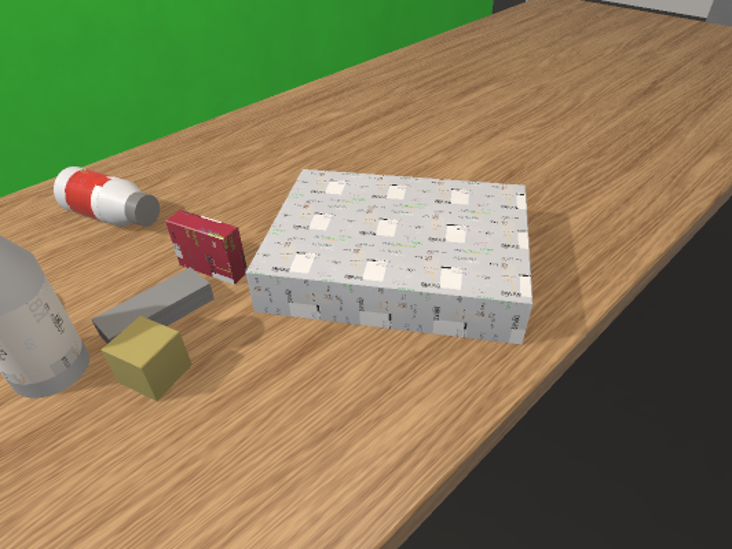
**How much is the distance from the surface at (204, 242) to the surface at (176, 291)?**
2 in.

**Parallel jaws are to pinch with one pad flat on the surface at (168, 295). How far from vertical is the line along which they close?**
0 deg.

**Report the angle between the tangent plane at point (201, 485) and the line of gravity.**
90 deg.

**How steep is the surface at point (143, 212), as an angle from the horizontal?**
90 deg.

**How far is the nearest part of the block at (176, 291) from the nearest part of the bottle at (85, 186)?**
4 in.

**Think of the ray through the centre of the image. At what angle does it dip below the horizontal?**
40 deg.

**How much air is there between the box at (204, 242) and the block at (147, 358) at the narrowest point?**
3 in.

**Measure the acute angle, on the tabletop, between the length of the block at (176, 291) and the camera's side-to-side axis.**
45 deg.

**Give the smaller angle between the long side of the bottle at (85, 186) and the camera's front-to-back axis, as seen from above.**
63 deg.

